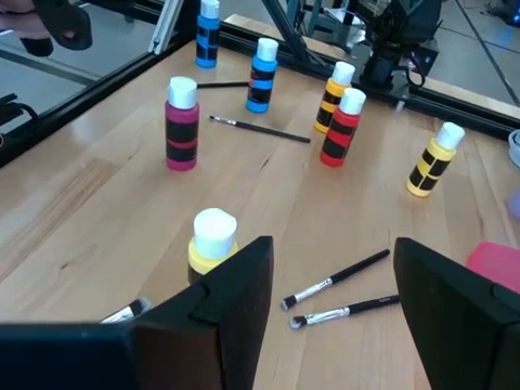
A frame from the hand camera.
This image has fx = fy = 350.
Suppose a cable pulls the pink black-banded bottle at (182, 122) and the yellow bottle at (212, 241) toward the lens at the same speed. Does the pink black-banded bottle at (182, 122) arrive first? No.
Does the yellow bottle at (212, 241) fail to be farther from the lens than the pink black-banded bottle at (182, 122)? Yes.
